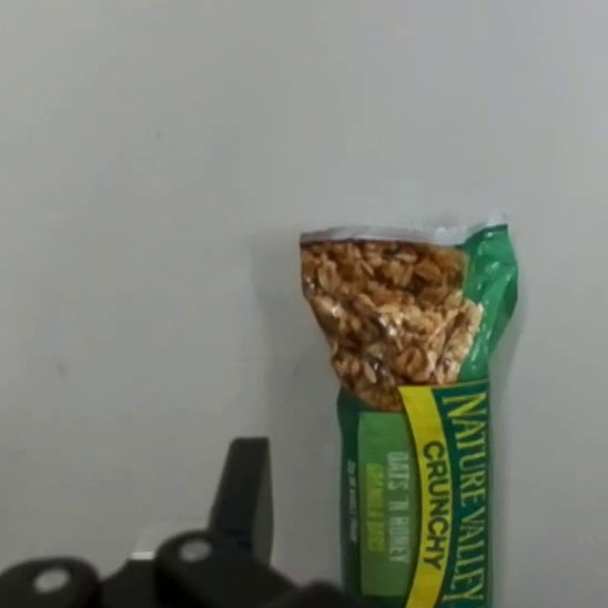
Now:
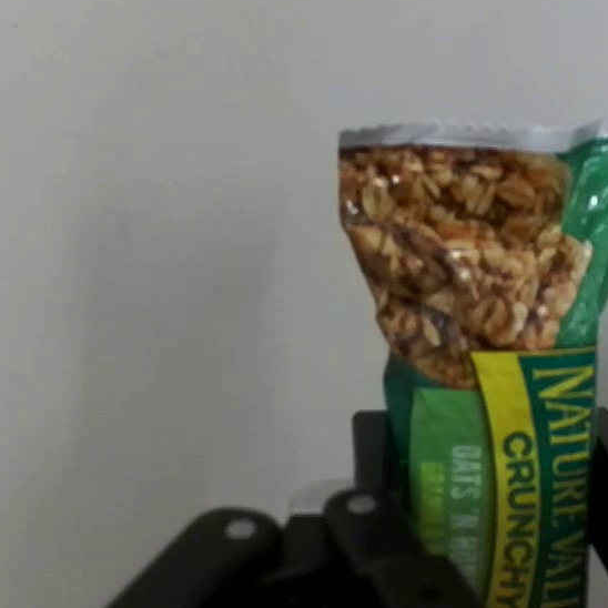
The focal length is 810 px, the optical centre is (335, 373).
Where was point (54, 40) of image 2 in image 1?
[6, 192]
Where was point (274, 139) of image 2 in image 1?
[217, 297]
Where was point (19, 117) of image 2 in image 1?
out of view
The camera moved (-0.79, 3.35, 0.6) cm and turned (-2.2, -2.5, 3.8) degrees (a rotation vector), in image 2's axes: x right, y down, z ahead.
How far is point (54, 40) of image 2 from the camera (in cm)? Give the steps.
In image 1: (6, 192)
Lens distortion: small
Corrected for the turn = (6, 192) rotated by (2.2, 2.5, -3.8) degrees = (32, 183)
Parallax in y = 183 - 40 = 143 px
Pixels from centre = 183 - 373 = -190 px
Depth = (focal length · move down - pixels from centre · move ahead) / parallax = (810 · 3.35 - (-190) · 0.6) / 143 = (2713.5 - (-114)) / 143 = 2827.5 / 143 = 19.8 cm
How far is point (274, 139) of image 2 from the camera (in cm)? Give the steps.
In image 1: (217, 297)
Lens distortion: small
Corrected for the turn = (217, 297) rotated by (2.2, 2.5, -3.8) degrees = (247, 273)
Parallax in y = 273 - 139 = 134 px
Pixels from centre = 273 - 373 = -100 px
Depth = (focal length · move down - pixels from centre · move ahead) / parallax = (810 · 3.35 - (-100) · 0.6) / 134 = (2713.5 - (-60)) / 134 = 2773.5 / 134 = 20.7 cm
